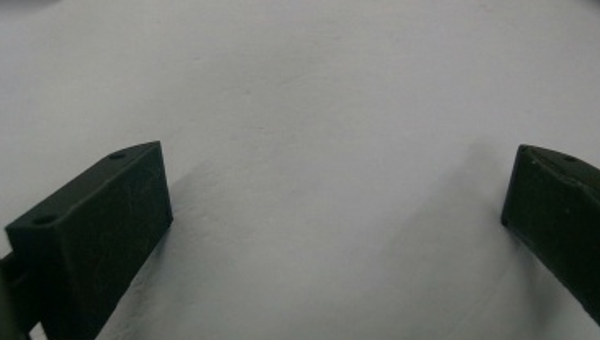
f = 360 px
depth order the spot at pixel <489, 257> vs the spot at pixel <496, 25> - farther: spot at pixel <496, 25>
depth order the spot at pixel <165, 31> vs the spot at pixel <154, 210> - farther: spot at pixel <165, 31>
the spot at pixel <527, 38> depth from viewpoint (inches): 4.9
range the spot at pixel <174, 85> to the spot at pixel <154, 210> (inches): 2.0
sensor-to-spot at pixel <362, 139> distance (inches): 4.3
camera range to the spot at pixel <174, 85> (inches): 4.6
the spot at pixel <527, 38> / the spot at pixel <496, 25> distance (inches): 0.5
